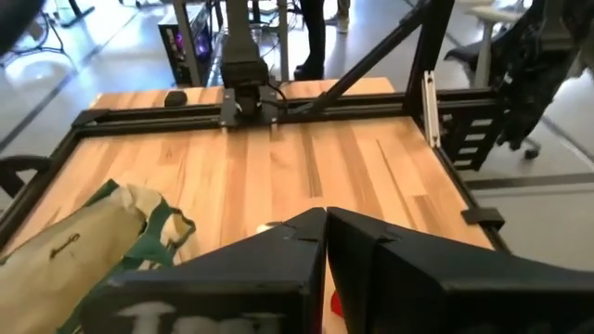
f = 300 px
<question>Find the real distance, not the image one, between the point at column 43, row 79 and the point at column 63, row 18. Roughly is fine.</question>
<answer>~1.5 metres.</answer>
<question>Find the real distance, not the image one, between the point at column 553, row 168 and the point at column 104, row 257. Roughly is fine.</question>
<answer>~2.2 metres.</answer>
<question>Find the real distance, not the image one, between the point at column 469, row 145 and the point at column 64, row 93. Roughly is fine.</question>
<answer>~3.1 metres.</answer>
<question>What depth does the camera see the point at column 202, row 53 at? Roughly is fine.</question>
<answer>~2.2 metres.</answer>
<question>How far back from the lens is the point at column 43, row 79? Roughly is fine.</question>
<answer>~2.7 metres.</answer>
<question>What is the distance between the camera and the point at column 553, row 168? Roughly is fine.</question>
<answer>~1.8 metres.</answer>
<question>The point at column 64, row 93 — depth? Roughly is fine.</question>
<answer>~2.5 metres.</answer>
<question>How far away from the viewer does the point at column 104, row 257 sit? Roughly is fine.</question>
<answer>~0.4 metres.</answer>
